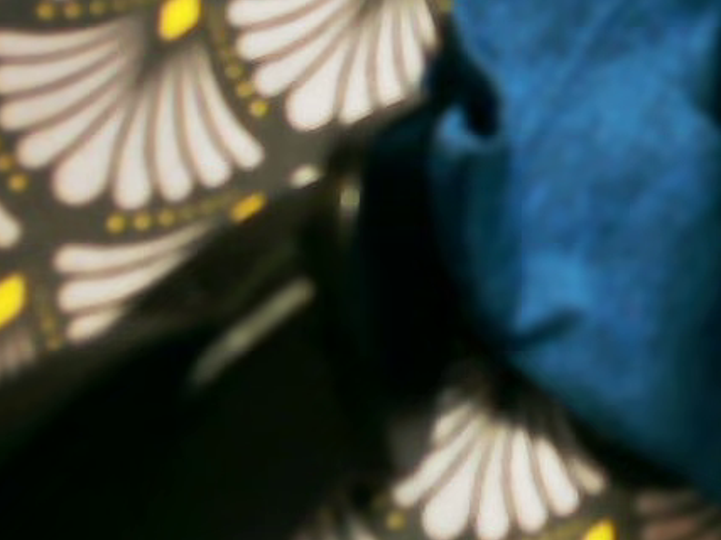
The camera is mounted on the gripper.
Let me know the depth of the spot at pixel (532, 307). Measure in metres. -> About 0.112 metres
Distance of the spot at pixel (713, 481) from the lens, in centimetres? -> About 11.4 centimetres
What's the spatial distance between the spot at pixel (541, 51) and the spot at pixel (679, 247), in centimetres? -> About 3.2 centimetres
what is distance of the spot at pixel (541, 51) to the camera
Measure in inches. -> About 4.7 inches
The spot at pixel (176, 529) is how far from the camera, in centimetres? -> About 8.0 centimetres
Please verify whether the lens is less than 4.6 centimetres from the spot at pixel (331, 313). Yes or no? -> No
